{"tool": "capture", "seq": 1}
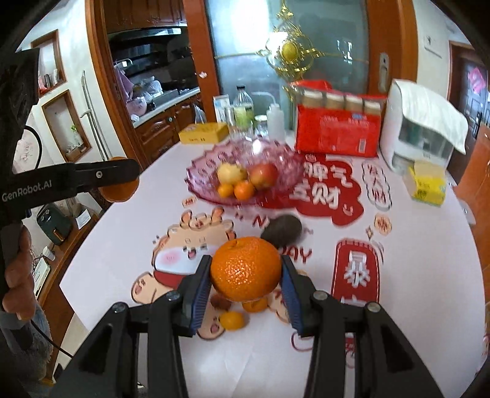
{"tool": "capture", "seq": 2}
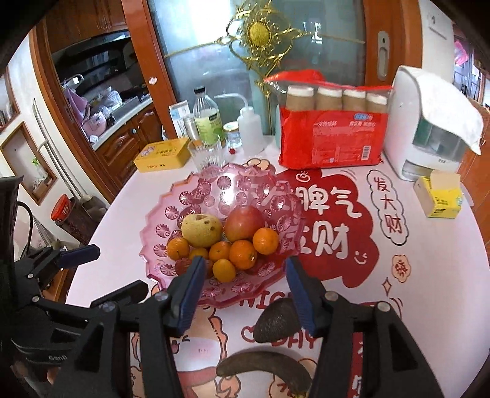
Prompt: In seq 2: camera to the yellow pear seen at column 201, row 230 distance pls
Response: ~0.294 metres

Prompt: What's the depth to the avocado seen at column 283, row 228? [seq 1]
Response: ~0.313 metres

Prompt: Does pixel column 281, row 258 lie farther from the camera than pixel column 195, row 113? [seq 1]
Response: No

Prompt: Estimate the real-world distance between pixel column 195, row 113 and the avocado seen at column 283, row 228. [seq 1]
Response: ~1.924 metres

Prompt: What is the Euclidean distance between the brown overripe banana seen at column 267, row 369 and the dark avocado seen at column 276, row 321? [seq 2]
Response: ~0.072 metres

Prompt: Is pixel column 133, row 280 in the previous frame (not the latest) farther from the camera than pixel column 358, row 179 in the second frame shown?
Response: No

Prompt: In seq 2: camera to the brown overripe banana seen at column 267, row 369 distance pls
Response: ~0.177 metres

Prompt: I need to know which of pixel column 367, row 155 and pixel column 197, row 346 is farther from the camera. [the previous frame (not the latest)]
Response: Pixel column 367, row 155

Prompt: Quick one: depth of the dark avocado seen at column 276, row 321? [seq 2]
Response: ~0.202 metres

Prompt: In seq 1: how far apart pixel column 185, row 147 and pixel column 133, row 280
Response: ~0.545 metres

